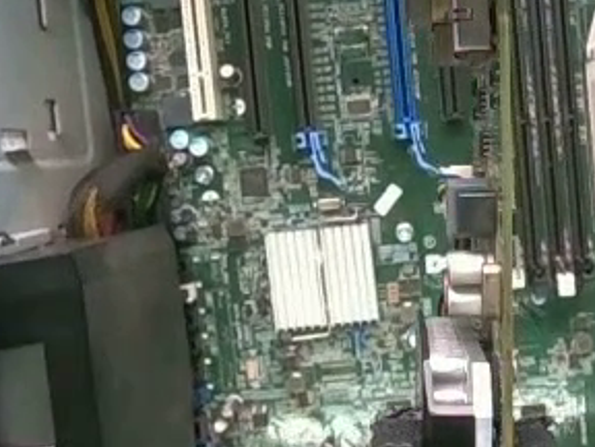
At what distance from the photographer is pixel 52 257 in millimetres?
241

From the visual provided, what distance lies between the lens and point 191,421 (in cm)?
33.7

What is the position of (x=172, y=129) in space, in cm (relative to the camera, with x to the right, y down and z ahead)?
(-5.2, -4.0, 35.4)

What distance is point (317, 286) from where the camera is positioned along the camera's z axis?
0.348m

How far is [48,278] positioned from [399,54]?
0.168 m

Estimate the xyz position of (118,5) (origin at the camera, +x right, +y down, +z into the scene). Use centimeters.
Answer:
(-7.3, -9.1, 35.0)

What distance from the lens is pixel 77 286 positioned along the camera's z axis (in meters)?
0.246

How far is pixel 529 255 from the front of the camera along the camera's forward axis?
0.334m

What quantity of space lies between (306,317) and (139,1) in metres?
0.150

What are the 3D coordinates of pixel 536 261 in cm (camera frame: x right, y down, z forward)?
(10.1, 1.6, 33.6)

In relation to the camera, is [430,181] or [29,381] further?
[430,181]

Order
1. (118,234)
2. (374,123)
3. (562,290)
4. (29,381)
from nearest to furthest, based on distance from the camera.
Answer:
(29,381) < (118,234) < (562,290) < (374,123)

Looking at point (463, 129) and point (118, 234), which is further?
point (463, 129)

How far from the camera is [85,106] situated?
33.0 cm

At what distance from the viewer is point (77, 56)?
32.8 centimetres

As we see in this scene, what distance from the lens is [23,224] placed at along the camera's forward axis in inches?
10.63

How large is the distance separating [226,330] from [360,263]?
0.216ft

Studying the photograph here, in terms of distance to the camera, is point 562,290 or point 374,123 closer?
point 562,290

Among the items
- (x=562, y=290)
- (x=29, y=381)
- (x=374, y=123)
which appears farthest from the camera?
(x=374, y=123)

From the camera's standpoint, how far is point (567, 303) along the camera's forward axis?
0.339 m

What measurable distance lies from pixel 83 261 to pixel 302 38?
0.450 ft

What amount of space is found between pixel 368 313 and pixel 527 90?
0.379ft

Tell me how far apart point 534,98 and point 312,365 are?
0.486ft
